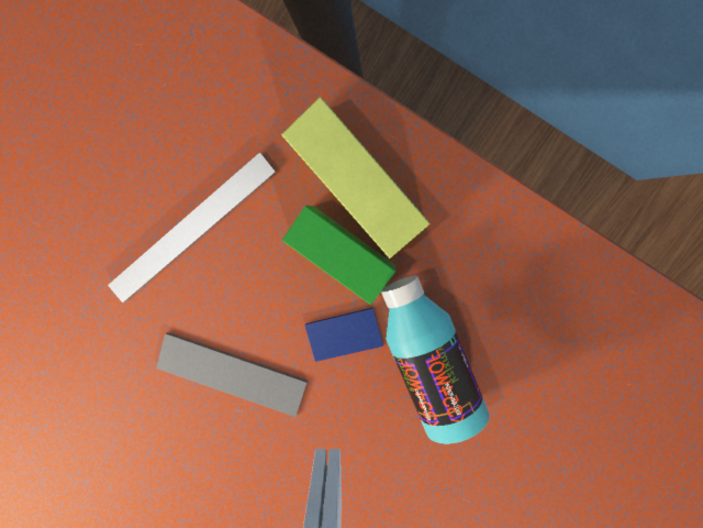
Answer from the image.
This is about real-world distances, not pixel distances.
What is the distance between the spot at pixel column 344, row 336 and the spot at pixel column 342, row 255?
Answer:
7.8 centimeters.
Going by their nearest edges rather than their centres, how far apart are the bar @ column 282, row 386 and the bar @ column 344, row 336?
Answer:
2.1 centimeters.
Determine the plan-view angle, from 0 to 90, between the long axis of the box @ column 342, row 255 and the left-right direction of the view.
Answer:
36°.
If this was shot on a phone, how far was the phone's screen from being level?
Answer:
9°.
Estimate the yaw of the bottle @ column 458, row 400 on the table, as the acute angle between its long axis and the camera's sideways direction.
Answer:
67°.
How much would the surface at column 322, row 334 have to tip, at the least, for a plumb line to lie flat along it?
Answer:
90°.
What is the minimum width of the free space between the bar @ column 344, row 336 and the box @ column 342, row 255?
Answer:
1.0 centimeters.
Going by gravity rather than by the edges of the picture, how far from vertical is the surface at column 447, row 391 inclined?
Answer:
83°.
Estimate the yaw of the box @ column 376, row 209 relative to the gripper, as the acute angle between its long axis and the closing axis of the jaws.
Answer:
50°.
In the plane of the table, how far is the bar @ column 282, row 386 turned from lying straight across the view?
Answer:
18°.
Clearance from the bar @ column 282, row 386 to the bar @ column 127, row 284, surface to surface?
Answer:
4.4 centimeters.
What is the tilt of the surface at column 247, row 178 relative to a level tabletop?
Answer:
0°.
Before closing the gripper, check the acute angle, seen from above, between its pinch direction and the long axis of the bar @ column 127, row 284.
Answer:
37°.
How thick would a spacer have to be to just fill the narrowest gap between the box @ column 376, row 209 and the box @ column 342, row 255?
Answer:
0.5 centimeters.
